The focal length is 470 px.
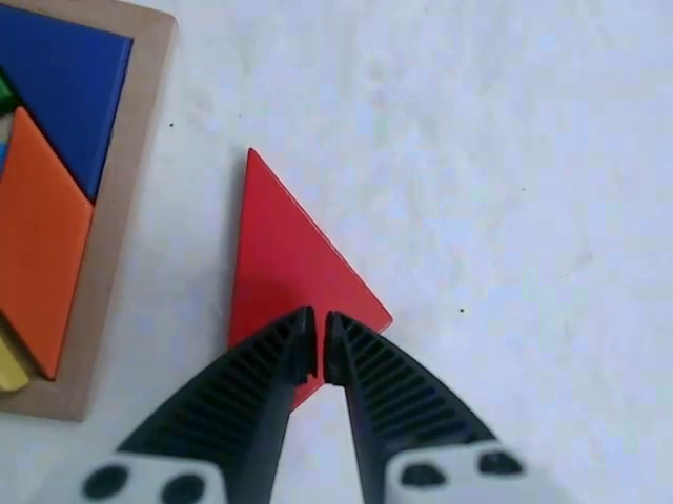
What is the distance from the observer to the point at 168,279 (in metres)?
0.144

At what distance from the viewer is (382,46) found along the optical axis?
158mm

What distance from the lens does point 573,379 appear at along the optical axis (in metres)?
0.161

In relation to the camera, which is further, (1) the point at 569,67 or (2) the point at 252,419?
(1) the point at 569,67

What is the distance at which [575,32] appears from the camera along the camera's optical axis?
17.0 centimetres

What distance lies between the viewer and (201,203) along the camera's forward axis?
14.7 cm

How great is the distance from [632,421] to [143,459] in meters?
0.159

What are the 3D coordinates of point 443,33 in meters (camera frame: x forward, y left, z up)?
(0.162, -0.033, 0.075)

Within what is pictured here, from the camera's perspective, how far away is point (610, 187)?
168 millimetres

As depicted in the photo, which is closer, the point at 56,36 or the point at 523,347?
the point at 56,36

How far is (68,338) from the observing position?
0.429 feet

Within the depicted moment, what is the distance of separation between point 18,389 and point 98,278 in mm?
36

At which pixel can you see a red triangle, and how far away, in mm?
(285, 253), 142 mm

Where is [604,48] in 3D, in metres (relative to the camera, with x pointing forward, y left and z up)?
(0.171, -0.093, 0.073)

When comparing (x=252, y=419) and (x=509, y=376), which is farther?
(x=509, y=376)

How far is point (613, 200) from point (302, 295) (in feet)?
0.377

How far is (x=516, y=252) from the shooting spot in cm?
16.1

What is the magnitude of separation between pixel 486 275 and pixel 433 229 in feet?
0.078
